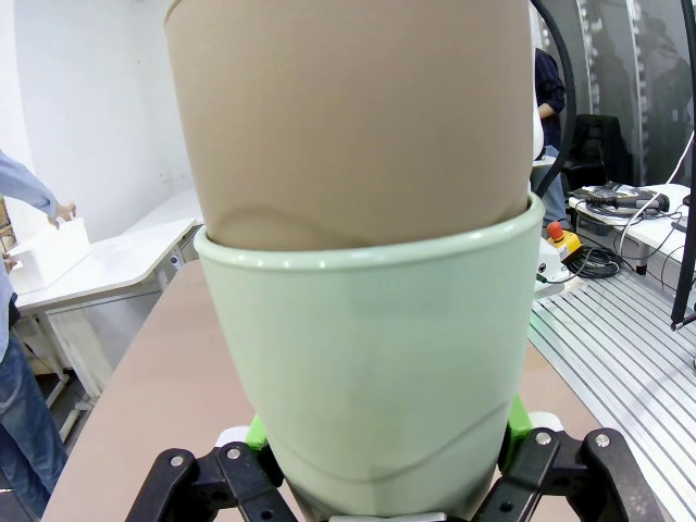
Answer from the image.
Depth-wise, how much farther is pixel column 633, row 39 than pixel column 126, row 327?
45.3 cm
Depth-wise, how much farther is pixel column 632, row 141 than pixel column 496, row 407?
256.8 cm
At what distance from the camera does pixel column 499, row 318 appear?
7.0 cm
